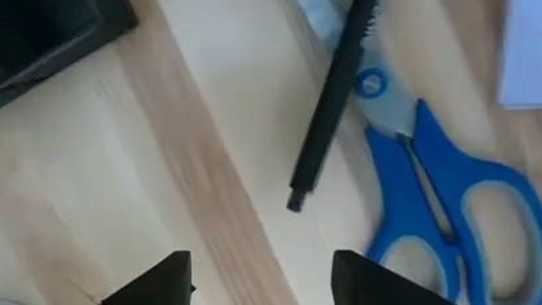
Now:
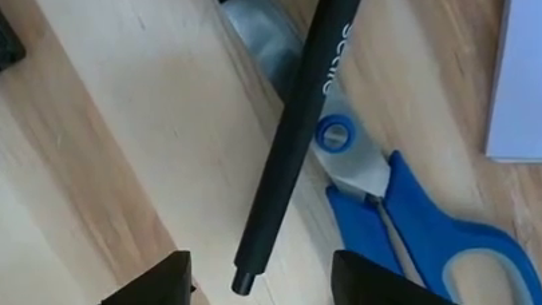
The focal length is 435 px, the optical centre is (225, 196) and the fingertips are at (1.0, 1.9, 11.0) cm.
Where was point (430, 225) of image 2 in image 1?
[450, 159]
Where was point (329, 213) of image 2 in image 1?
[367, 151]
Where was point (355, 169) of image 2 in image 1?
[388, 112]
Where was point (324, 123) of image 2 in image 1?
[363, 75]
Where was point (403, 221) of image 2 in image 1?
[427, 156]
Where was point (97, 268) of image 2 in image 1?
[176, 200]
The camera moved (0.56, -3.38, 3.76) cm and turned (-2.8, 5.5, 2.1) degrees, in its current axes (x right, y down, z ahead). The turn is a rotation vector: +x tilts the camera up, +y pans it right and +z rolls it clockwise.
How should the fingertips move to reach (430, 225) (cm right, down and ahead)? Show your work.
In image 1: (450, 159)
Lens distortion: small
Corrected for the turn = (450, 159) rotated by (2.8, -5.5, -2.1) degrees = (399, 132)
Shift in y = 132 - 225 = -93 px
Pixels from centre = 132 - 196 = -64 px
Depth = (focal length * move down - pixels from centre * move ahead) / shift = (435 * (-3.38) - (-64) * 3.76) / (-93) = (-1470.3 - (-240.64)) / (-93) = -1229.66 / (-93) = 13.2 cm
Right of the camera = (x - centre x) * depth / focal length = (430 - 225) * 13.2 / 435 = 6.2 cm
Down from the camera = (y - centre y) * depth / focal length = (225 - 196) * 13.2 / 435 = 0.9 cm
Offset = (right, down, depth) - fingertips = (6.2, 0.9, 13.2) - (1.0, 1.9, 11.0) = (5.2, -1.0, 2.2) cm
If I closed now, would that point be between the fingertips? no
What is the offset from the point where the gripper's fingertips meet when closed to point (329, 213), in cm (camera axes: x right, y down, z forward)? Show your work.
In image 1: (367, 151)
Lens distortion: small
Corrected for the turn = (367, 151) rotated by (2.8, -5.5, -2.1) degrees = (321, 126)
Shift in y = 126 - 213 = -87 px
Pixels from centre = 126 - 196 = -70 px
Depth = (focal length * move down - pixels from centre * move ahead) / shift = (435 * (-3.38) - (-70) * 3.76) / (-87) = (-1470.3 - (-263.2)) / (-87) = -1207.1 / (-87) = 13.9 cm
Right of the camera = (x - centre x) * depth / focal length = (329 - 225) * 13.9 / 435 = 3.3 cm
Down from the camera = (y - centre y) * depth / focal length = (213 - 196) * 13.9 / 435 = 0.5 cm
Offset = (right, down, depth) - fingertips = (3.3, 0.5, 13.9) - (1.0, 1.9, 11.0) = (2.3, -1.4, 2.9) cm
If I closed now, would that point be between the fingertips? no
